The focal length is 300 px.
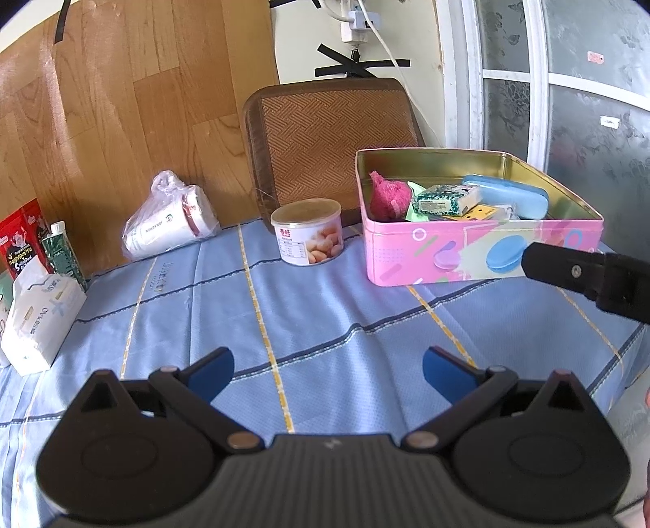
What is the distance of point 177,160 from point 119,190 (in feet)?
0.420

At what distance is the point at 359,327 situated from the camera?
0.845 feet

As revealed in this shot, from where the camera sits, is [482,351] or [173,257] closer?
[482,351]

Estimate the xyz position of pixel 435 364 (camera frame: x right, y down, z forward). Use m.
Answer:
(0.045, 0.037, 0.123)

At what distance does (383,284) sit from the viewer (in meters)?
0.303

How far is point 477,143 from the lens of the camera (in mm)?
641

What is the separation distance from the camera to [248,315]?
291mm

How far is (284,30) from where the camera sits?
1.381ft

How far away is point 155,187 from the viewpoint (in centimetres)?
44.4

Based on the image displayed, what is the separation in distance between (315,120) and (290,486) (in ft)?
1.856

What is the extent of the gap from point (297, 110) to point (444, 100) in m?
0.394

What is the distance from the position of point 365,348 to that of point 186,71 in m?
0.526

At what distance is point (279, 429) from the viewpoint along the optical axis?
18.9cm

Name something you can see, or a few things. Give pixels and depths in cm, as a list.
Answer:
- pink plush (388,197): 38.3 cm
- blue cloth (325,317): 27.5 cm
- tin (479,254): 27.4 cm

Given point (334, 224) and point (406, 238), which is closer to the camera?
point (406, 238)

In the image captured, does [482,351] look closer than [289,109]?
Yes

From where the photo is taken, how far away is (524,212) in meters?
0.377

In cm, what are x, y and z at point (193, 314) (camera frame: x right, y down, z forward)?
(-15.2, 3.8, 30.3)
